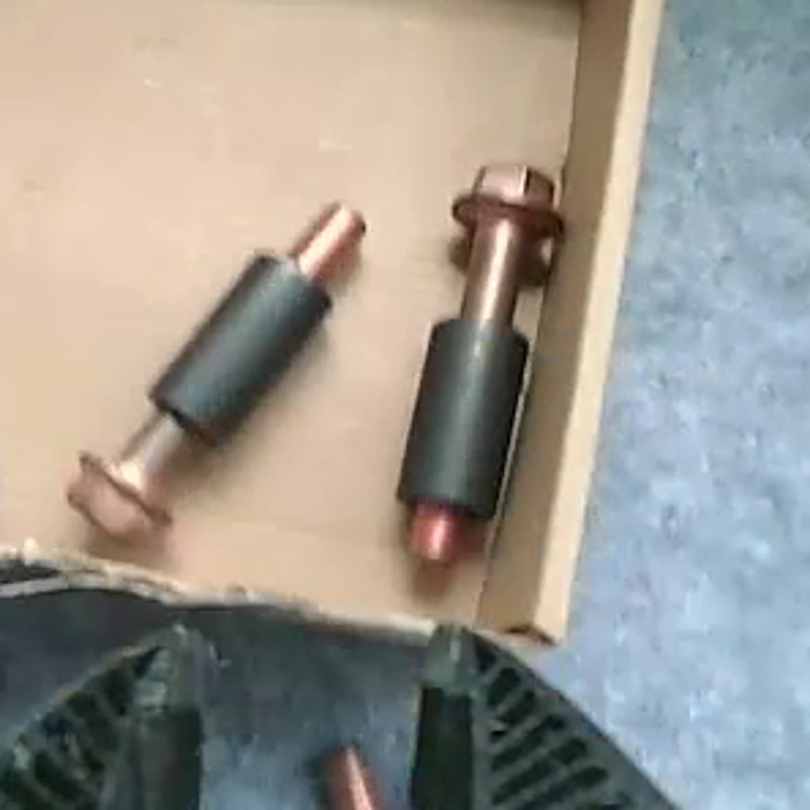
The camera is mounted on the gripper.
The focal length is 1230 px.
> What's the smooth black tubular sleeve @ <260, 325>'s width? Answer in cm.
That'd be about 1.6 centimeters.
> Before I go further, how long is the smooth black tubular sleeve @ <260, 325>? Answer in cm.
I make the smooth black tubular sleeve @ <260, 325> about 3.4 centimeters.
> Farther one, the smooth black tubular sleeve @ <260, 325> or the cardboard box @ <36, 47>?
My answer is the cardboard box.
